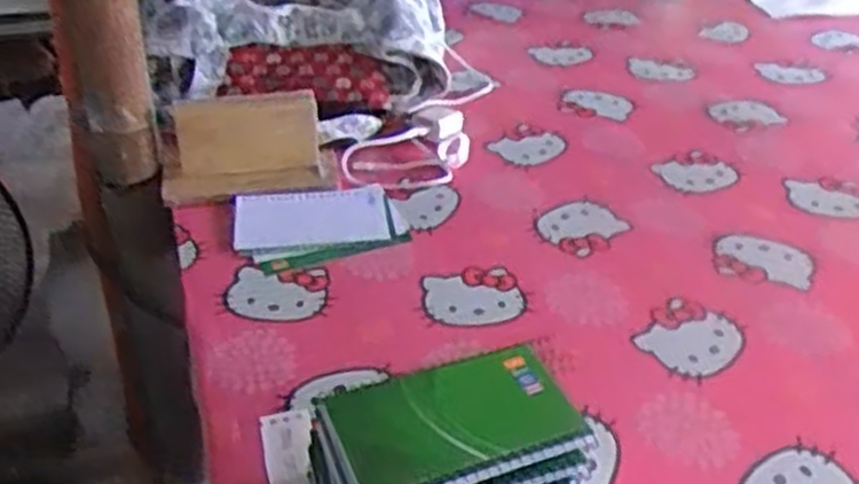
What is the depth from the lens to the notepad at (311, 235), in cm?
78.8
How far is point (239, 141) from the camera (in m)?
0.822
